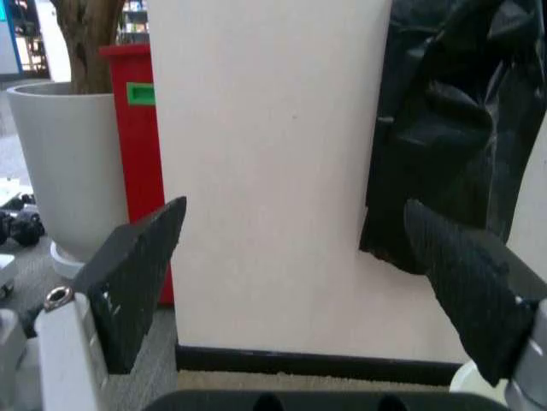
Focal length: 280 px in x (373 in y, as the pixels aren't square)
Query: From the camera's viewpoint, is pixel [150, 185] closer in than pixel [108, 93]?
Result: Yes.
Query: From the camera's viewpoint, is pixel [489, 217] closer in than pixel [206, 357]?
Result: Yes.
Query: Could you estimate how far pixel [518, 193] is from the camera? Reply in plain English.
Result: Pixel [518, 193] sits about 20.2 inches away.
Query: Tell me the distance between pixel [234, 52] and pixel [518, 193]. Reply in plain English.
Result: Close to 22.4 inches.
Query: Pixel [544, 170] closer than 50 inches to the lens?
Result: Yes.
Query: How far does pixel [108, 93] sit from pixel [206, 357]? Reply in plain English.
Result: Approximately 24.9 inches.
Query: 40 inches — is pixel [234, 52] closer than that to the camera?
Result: Yes.
